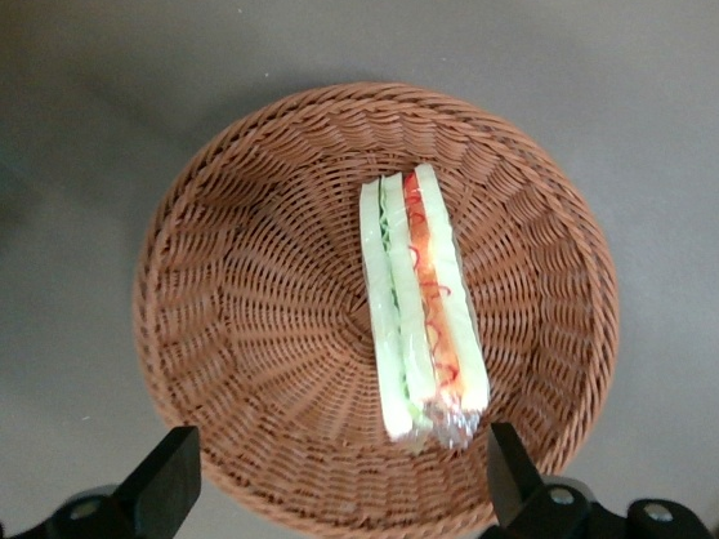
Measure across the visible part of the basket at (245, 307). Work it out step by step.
True span ≈ 28.8 cm
Opposite edges: (134, 310), (617, 310)
Span in the image = 617 − 134 = 483 px
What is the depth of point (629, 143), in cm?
32.8
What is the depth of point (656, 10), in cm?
31.3
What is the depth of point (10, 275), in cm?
35.2
